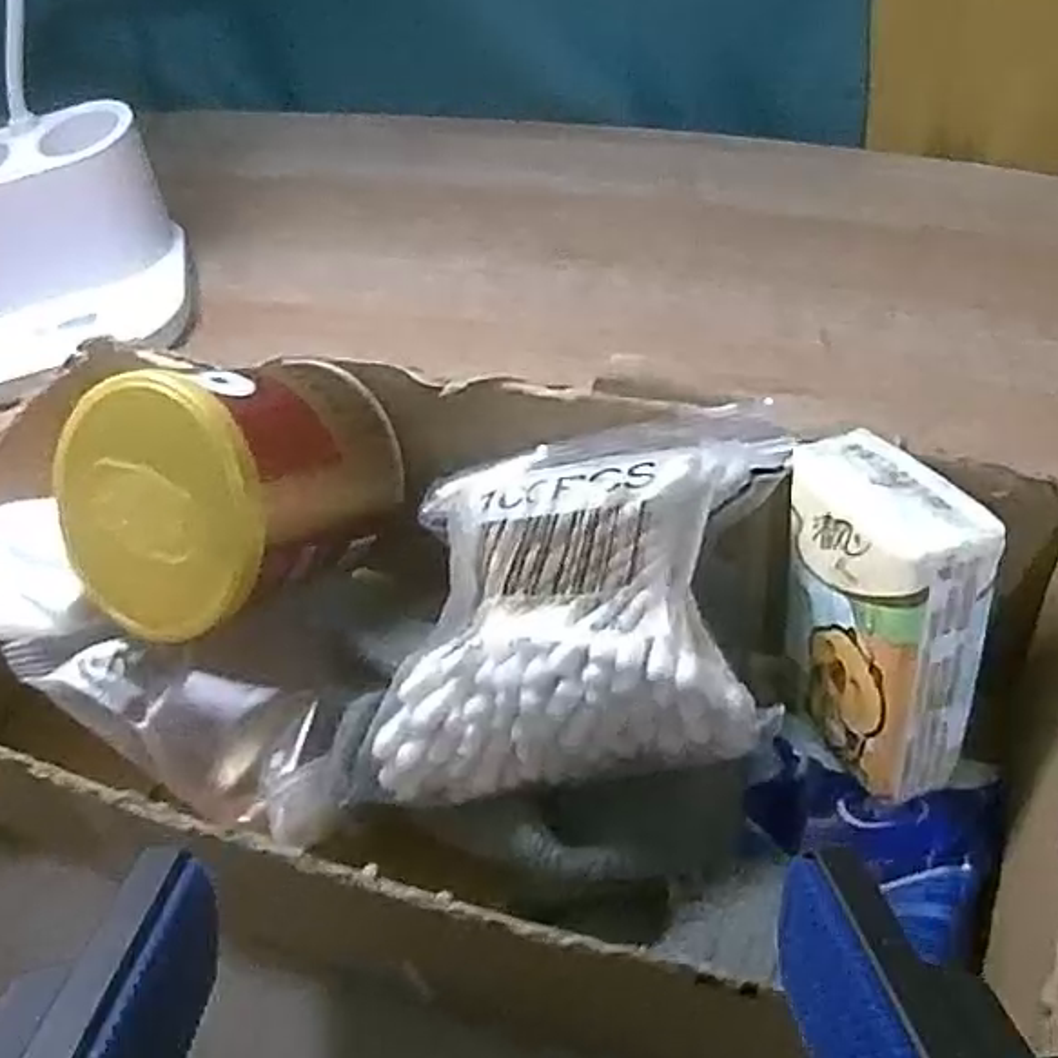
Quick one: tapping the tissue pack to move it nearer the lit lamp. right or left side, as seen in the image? right
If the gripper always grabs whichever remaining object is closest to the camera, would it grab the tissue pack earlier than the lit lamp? yes
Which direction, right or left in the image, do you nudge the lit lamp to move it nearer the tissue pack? right
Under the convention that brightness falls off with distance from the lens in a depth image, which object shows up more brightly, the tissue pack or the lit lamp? the tissue pack
